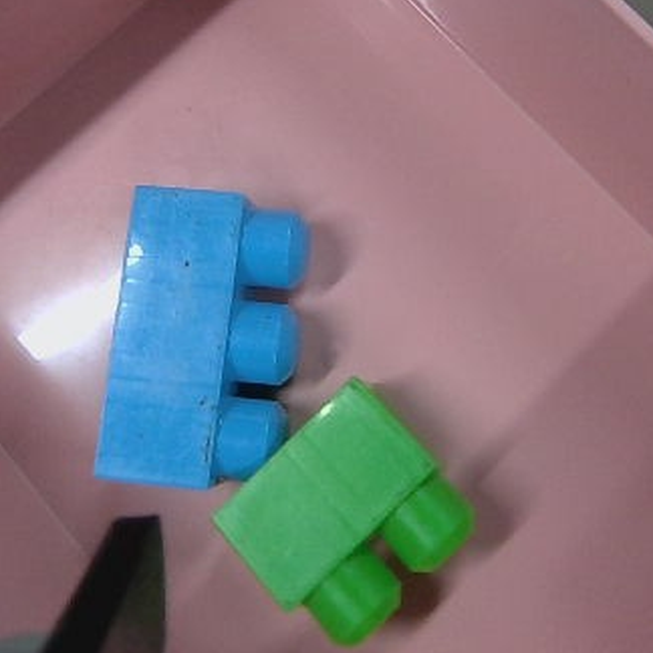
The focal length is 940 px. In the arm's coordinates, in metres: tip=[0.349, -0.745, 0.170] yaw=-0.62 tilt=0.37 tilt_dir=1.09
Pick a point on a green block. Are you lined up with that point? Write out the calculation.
Green block: at (349, 478)
Where the gripper would land: (422, 497)
Error right in the picture ~ -0.023 m
Error up in the picture ~ 0.006 m
Picture right, in the arm's axes = (cos(yaw), sin(yaw)) = (cos(-0.62), sin(-0.62)) = (0.814, -0.581)
Picture up, in the arm's axes = (-sin(yaw), cos(yaw)) = (0.581, 0.814)
Move = error right * picture right + error up * picture up = -0.023 * (0.814, -0.581) + 0.006 * (0.581, 0.814) = (-0.015, 0.018) m
Target = tip + move = (0.349, -0.745) + (-0.015, 0.018) = (0.334, -0.727) m
Length of the move = sqrt((-0.015)**2 + 0.018**2) = 0.023 m
Lined up (within 0.02 m)? 0.023 >= 0.02, so no
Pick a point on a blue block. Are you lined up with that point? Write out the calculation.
Blue block: at (194, 337)
Where the gripper would land: (422, 497)
Error right in the picture ~ -0.072 m
Error up in the picture ~ 0.051 m
Picture right, in the arm's axes = (cos(yaw), sin(yaw)) = (cos(-0.62), sin(-0.62)) = (0.814, -0.581)
Picture up, in the arm's axes = (-sin(yaw), cos(yaw)) = (0.581, 0.814)
Move = error right * picture right + error up * picture up = -0.072 * (0.814, -0.581) + 0.051 * (0.581, 0.814) = (-0.029, 0.083) m
Target = tip + move = (0.349, -0.745) + (-0.029, 0.083) = (0.320, -0.662) m
Length of the move = sqrt((-0.029)**2 + 0.083**2) = 0.088 m
Lined up (within 0.02 m)? 0.088 >= 0.02, so no
